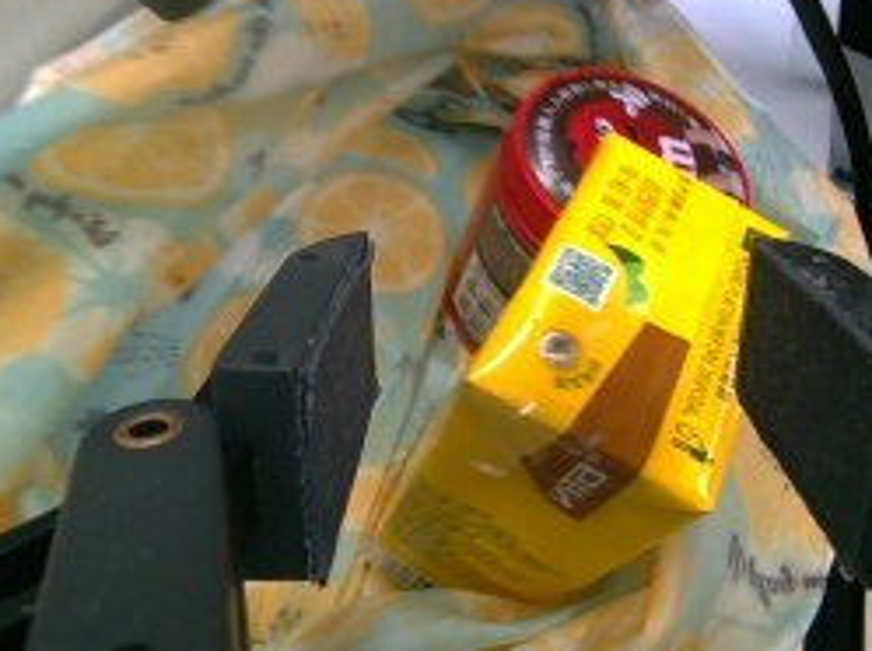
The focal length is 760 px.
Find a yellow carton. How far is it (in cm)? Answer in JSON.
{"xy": [569, 467], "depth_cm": 11.3}
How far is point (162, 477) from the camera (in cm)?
6.3
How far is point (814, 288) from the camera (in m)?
0.085
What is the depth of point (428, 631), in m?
0.135
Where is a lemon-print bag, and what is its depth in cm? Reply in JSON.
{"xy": [15, 292], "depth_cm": 14.5}
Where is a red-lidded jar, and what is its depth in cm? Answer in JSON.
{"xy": [593, 99], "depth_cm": 19.9}
